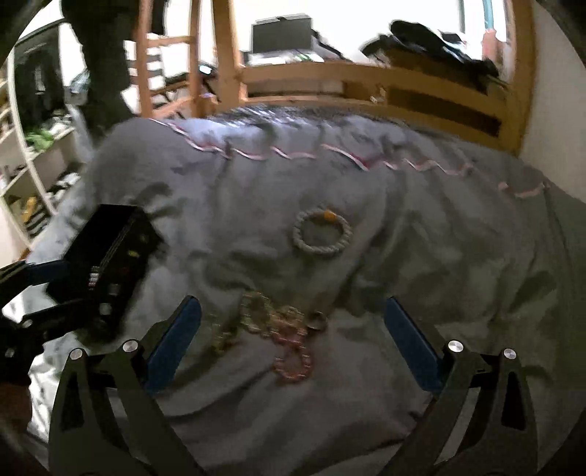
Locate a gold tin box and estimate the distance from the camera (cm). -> I can't tell, because I don't see any gold tin box.
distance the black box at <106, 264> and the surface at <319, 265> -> 24.3 centimeters
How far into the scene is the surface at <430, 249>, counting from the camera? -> 22.4 centimeters
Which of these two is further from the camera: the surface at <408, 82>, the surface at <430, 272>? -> the surface at <408, 82>
